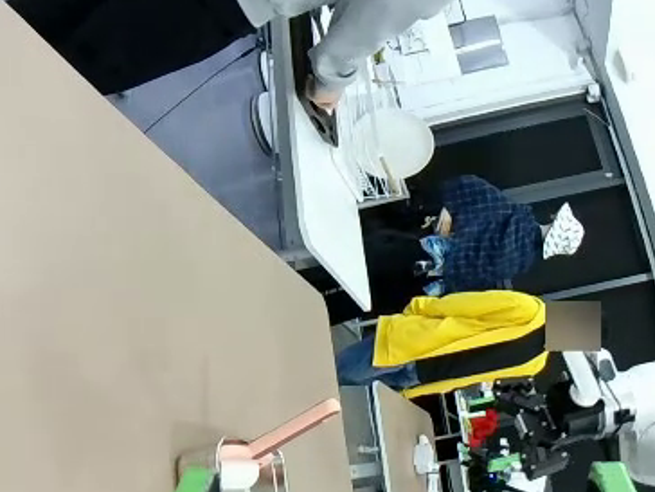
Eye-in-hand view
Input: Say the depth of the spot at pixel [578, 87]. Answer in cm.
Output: Roughly 536.6 cm from the viewpoint.
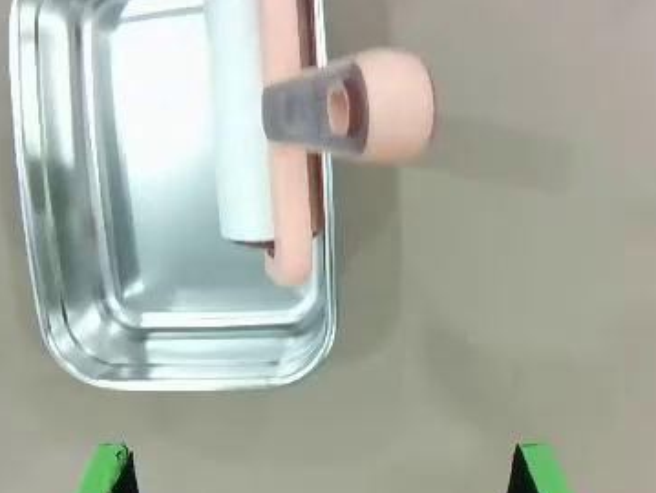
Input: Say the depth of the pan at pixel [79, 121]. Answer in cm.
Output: Roughly 29.3 cm from the viewpoint.
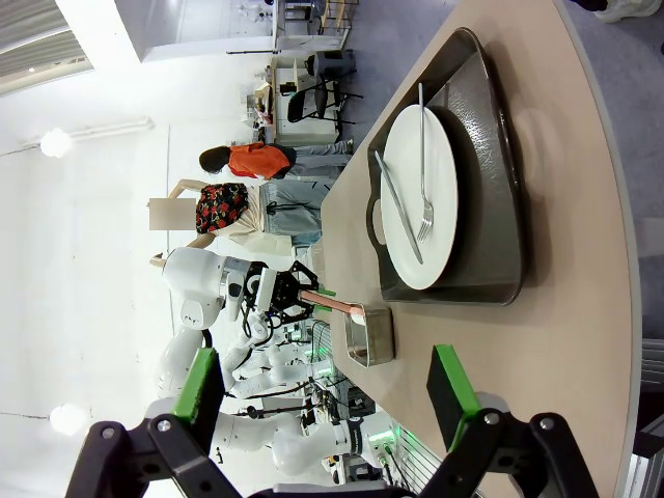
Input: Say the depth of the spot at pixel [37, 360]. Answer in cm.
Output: Roughly 345.8 cm from the viewpoint.
